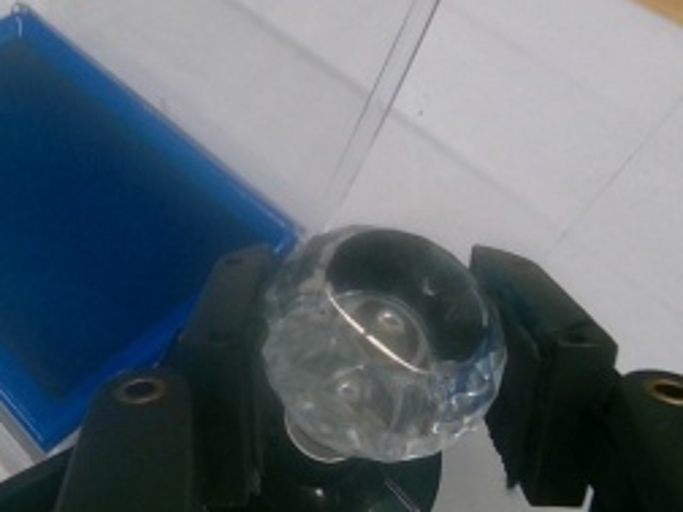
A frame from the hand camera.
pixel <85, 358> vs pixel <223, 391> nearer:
pixel <223, 391>
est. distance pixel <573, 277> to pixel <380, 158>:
7 centimetres
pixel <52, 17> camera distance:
23 centimetres
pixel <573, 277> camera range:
19 centimetres
